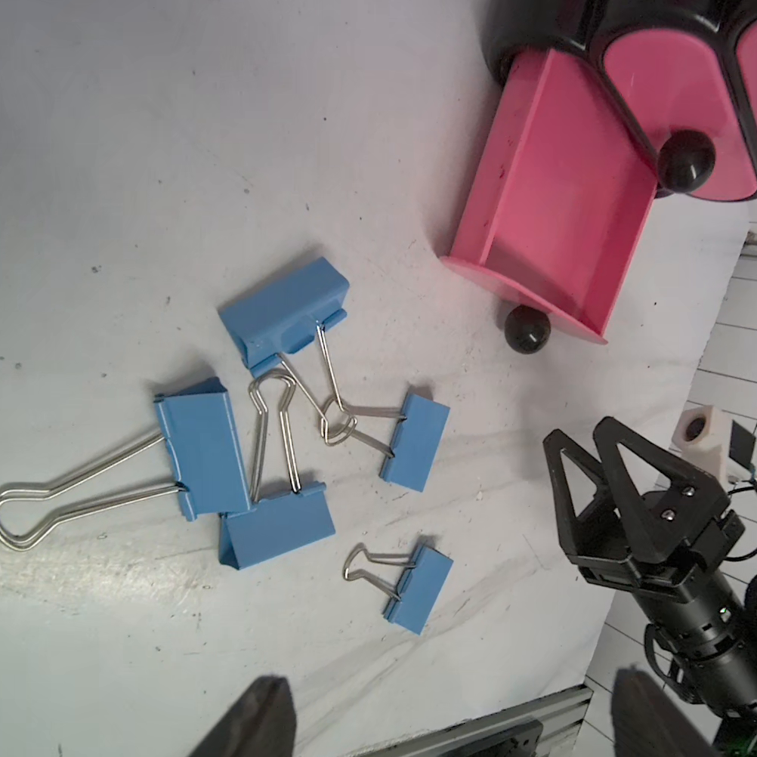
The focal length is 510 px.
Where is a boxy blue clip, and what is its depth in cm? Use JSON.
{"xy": [274, 319], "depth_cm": 21.0}
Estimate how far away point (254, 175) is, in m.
0.203
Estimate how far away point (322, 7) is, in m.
0.205
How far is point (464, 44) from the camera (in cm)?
26.8
